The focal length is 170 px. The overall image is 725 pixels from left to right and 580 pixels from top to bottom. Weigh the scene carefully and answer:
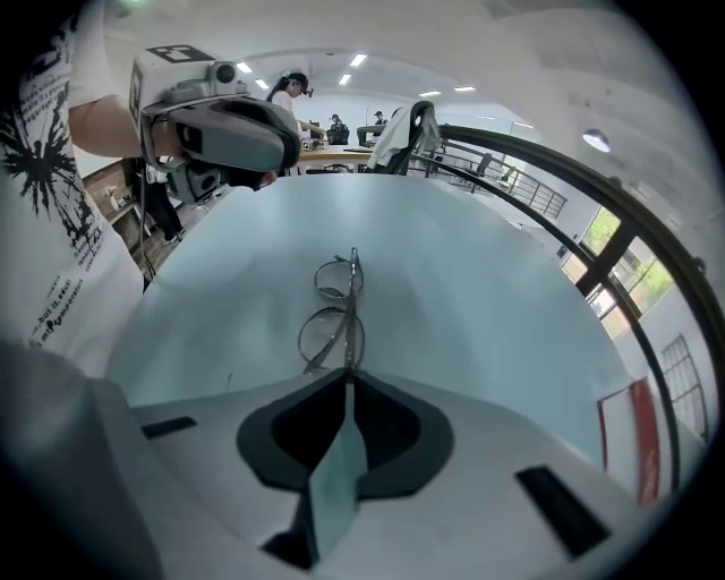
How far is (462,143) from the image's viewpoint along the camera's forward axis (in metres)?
3.344

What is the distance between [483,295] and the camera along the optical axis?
0.188 metres

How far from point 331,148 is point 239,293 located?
64.37 inches

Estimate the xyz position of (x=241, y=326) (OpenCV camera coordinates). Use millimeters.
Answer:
(-109, 37, 147)

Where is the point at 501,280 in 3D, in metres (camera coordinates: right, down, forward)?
(0.219, -0.013, 0.210)

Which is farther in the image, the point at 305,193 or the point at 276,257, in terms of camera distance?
the point at 305,193

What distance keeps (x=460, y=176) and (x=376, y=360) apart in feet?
3.498

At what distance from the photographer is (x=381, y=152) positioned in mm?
754

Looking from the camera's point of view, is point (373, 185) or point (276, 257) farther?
point (373, 185)

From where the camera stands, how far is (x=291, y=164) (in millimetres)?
92

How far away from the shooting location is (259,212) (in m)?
0.316

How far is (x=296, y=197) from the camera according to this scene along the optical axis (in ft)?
1.221

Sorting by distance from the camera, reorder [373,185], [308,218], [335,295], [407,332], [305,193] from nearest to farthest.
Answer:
[407,332], [335,295], [308,218], [305,193], [373,185]

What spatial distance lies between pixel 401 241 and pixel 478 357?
18.9 centimetres

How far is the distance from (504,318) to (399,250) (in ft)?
0.539

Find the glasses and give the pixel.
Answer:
(352, 297)

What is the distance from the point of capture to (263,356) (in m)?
0.130

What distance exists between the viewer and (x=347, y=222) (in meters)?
0.290
